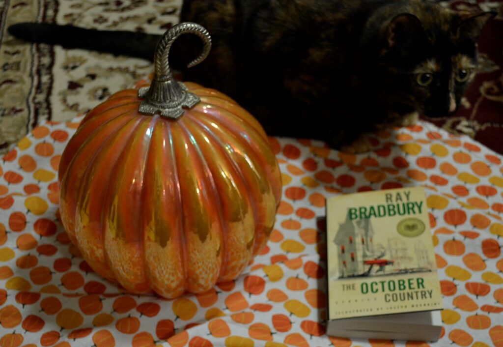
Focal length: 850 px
Not the length, the width: how wide is the paperback book at (382,267)? Roughly is fine.
Answer: roughly 128 millimetres
Not the length, the width: how wide is the orange glass pumpkin at (169,184)? Roughly is fine.
Answer: roughly 236 millimetres
